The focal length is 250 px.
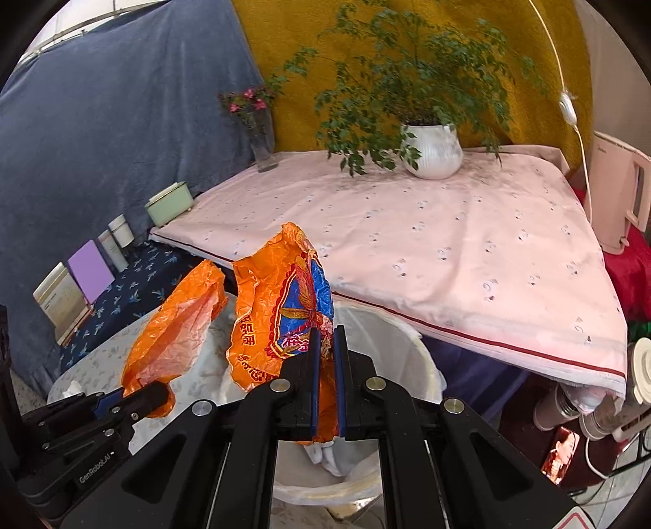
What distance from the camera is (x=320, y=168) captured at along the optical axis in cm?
82.5

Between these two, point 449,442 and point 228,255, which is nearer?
point 449,442

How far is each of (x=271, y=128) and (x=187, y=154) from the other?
0.400 metres

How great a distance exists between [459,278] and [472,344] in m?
0.088

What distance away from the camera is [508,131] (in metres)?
0.504

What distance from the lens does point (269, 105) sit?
3.028 ft

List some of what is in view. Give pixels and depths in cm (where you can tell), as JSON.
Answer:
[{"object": "potted plant", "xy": [433, 153], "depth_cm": 48.5}, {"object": "kettle", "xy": [623, 195]}, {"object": "white-lined trash bin", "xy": [411, 346], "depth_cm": 26.9}, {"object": "green box", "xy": [169, 208], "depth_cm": 81.2}, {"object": "pink cloth", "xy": [448, 252], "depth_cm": 33.1}, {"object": "flower vase", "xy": [263, 138], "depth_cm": 98.5}]

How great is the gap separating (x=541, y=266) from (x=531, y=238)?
7.3 centimetres

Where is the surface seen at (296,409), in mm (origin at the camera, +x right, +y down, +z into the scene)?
(-10, 43, 71)

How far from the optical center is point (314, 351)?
0.101 meters

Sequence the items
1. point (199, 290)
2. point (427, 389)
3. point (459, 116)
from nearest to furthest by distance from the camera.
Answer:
point (199, 290), point (427, 389), point (459, 116)

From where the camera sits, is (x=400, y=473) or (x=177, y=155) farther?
(x=177, y=155)

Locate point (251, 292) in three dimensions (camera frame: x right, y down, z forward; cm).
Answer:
(-5.4, 1.3, 17.3)

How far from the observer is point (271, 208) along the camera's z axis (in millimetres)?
634

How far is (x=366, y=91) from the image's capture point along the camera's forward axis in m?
0.502

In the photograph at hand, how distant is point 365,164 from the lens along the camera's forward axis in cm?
73.7

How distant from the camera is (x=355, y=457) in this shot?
309 millimetres

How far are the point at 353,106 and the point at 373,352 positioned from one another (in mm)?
472
